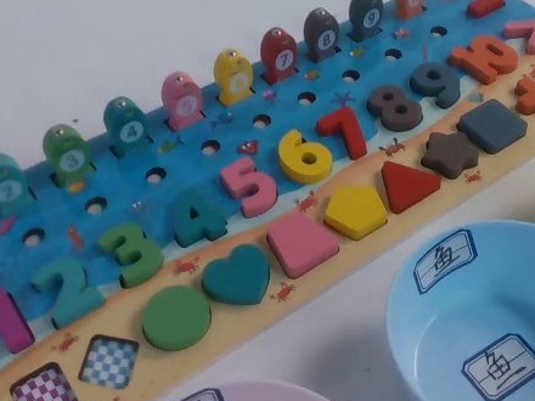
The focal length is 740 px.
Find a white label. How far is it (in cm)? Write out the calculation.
Pixel: (506, 365)
Opposite edges: (474, 387), (530, 347)
Span in the image = √((530 - 474)² + (387 - 347)²) = 69 px
Physical span ≈ 3.5 cm
Depth = focal length × physical span / span in the image = 740 × 3.5 / 69 = 37.5 cm
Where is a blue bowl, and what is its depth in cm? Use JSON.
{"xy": [468, 295], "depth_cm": 38.2}
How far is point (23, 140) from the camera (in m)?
0.48
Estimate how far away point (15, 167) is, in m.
0.43
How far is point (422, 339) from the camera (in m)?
0.37
